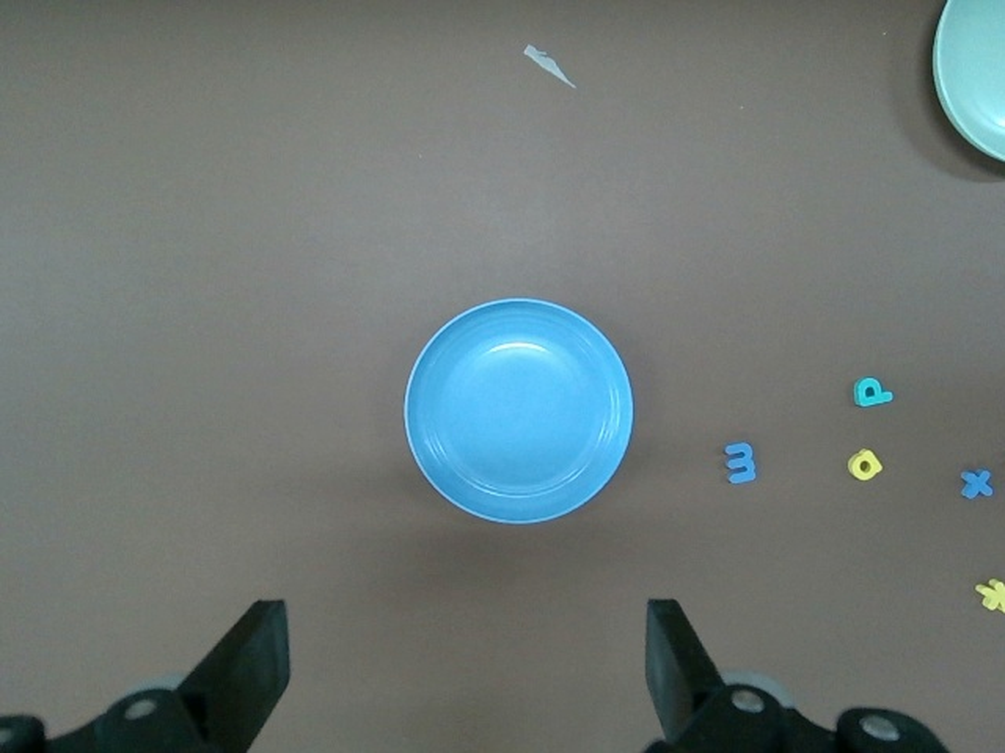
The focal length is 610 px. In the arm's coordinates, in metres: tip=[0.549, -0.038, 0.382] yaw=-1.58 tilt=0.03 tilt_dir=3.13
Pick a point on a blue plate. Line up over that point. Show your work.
Blue plate: at (520, 411)
Where the gripper would land: (496, 401)
Offset right in the picture: about 0.022 m
Offset up in the picture: about -0.010 m
Picture right, in the arm's axes = (cos(yaw), sin(yaw)) = (cos(-1.58), sin(-1.58)) = (-0.009, -1.000)
Picture up, in the arm's axes = (-sin(yaw), cos(yaw)) = (1.000, -0.009)
Move = offset right * picture right + offset up * picture up = 0.022 * (-0.009, -1.000) + (-0.010) * (1.000, -0.009) = (-0.010, -0.022) m
New position = tip + move = (0.549, -0.038) + (-0.010, -0.022) = (0.539, -0.060) m
Distance to move = sqrt((-0.010)^2 + (-0.022)^2) = 0.024 m
Lined up already (within 0.02 m)? 0.024 >= 0.02, so no
